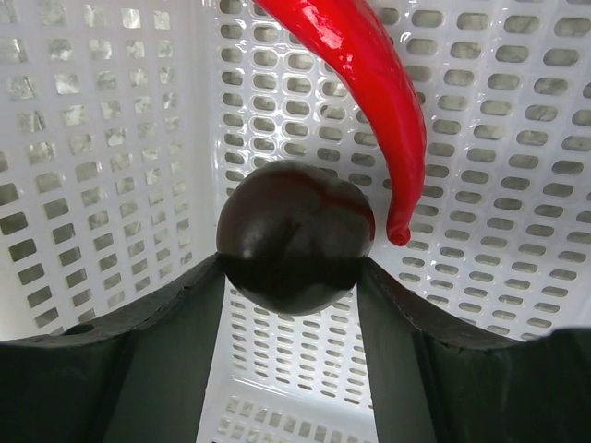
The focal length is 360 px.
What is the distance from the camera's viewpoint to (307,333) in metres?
0.22

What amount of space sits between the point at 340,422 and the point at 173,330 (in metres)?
0.19

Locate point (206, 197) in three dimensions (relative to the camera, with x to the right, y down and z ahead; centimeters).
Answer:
(-5.1, -1.2, 19.2)

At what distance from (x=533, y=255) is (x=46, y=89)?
0.649 ft

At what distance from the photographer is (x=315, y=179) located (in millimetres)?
133

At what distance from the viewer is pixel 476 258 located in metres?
0.17

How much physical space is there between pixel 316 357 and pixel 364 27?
186 mm

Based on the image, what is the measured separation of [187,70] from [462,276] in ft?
0.52

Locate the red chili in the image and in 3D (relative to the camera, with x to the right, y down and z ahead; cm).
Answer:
(369, 74), at (2.3, -4.9, 12.2)

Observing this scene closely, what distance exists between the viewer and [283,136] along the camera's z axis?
0.17 meters

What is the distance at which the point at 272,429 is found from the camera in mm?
237

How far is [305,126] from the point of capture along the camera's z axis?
16.4 centimetres

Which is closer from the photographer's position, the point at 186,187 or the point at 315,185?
the point at 315,185

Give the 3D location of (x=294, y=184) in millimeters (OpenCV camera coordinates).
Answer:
(-3, -13, 130)

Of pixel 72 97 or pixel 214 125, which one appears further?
pixel 214 125

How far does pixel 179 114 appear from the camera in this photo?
0.534 feet

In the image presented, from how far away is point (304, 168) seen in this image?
137mm

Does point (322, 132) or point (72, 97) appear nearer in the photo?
point (72, 97)
